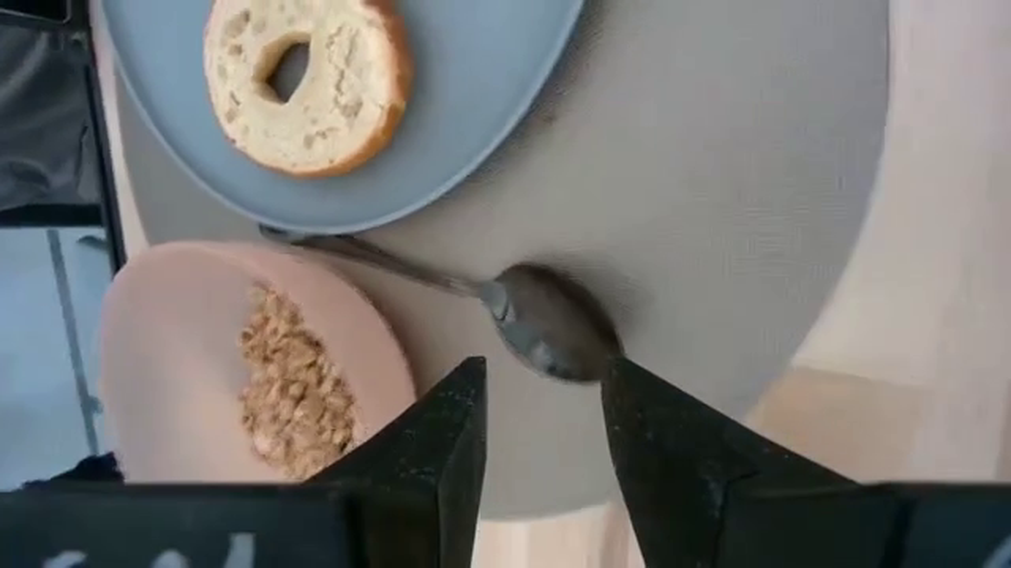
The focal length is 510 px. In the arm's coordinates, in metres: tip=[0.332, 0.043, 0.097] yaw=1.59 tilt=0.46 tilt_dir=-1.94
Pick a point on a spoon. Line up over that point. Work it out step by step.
Spoon: at (553, 322)
Going straight down, the gripper lands at: (634, 293)
Error right in the picture ≈ -0.026 m
Error up in the picture ≈ -0.010 m
Picture right, in the arm's axes = (cos(yaw), sin(yaw)) = (cos(1.59), sin(1.59)) = (-0.019, 1.000)
Picture up, in the arm's axes = (-sin(yaw), cos(yaw)) = (-1.000, -0.019)
Move = error right * picture right + error up * picture up = -0.026 * (-0.019, 1.000) + (-0.010) * (-1.000, -0.019) = (0.010, -0.026) m
Target = tip + move = (0.332, 0.043) + (0.010, -0.026) = (0.342, 0.017) m
Length of the move = sqrt(0.010^2 + (-0.026)^2) = 0.028 m
Lined up to begin with (within 0.02 m)? 0.028 >= 0.02, so no
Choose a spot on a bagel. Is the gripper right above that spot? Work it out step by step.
Bagel: at (313, 134)
Going straight down, the gripper lands at: (634, 293)
Error right in the picture ≈ -0.130 m
Error up in the picture ≈ 0.061 m
Picture right, in the arm's axes = (cos(yaw), sin(yaw)) = (cos(1.59), sin(1.59)) = (-0.019, 1.000)
Picture up, in the arm's axes = (-sin(yaw), cos(yaw)) = (-1.000, -0.019)
Move = error right * picture right + error up * picture up = -0.130 * (-0.019, 1.000) + 0.061 * (-1.000, -0.019) = (-0.059, -0.131) m
Target = tip + move = (0.332, 0.043) + (-0.059, -0.131) = (0.273, -0.088) m
Length of the move = sqrt((-0.059)^2 + (-0.131)^2) = 0.144 m
Lined up (within 0.02 m)? 0.144 >= 0.02, so no
